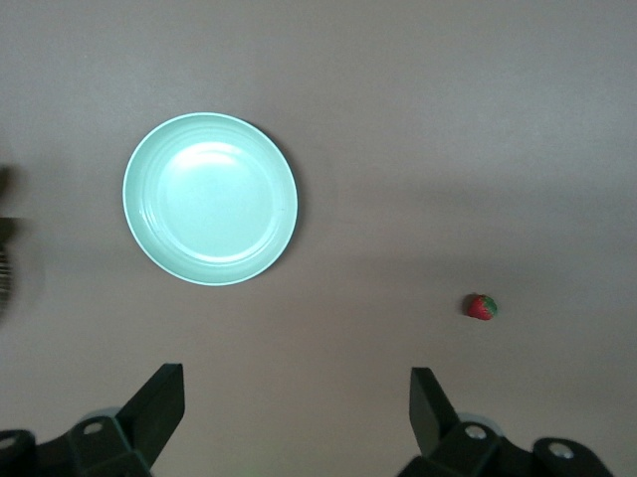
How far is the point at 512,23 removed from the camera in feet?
1.43

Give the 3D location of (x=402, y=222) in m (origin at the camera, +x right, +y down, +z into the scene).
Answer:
(0.106, -0.027, 0.505)

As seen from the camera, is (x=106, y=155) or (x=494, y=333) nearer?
(x=106, y=155)

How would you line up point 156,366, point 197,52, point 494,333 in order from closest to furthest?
point 197,52, point 494,333, point 156,366

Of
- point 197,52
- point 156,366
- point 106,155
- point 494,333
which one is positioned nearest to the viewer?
point 197,52

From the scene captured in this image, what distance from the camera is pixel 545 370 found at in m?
0.56

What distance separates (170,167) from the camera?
1.587 feet

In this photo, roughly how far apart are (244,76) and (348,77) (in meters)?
0.13

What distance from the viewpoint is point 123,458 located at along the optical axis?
0.09m

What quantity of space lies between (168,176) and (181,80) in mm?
118

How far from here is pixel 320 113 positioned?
1.546ft

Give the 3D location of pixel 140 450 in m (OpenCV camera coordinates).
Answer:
(-0.056, 0.065, 0.119)

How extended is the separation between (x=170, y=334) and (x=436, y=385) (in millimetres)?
517

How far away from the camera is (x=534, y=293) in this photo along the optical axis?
0.53 meters

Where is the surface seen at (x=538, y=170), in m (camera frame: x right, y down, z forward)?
(0.273, -0.091, 0.480)

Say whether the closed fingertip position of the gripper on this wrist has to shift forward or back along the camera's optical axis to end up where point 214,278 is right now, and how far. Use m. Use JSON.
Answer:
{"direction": "forward", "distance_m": 0.341}

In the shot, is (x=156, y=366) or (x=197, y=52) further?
(x=156, y=366)

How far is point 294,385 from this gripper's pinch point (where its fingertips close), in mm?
450

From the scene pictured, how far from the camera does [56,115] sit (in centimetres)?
48.2

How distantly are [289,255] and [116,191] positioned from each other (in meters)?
0.24

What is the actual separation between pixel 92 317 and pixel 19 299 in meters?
0.11

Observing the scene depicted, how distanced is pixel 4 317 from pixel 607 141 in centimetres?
86.3

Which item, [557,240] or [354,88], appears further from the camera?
[557,240]

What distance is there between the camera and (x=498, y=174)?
1.587 feet

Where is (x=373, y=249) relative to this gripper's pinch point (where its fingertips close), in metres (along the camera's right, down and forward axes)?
(0.080, -0.053, 0.353)

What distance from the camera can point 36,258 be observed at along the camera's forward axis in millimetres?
537

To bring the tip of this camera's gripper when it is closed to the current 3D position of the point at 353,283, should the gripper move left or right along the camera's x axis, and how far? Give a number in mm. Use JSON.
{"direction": "right", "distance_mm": 55}
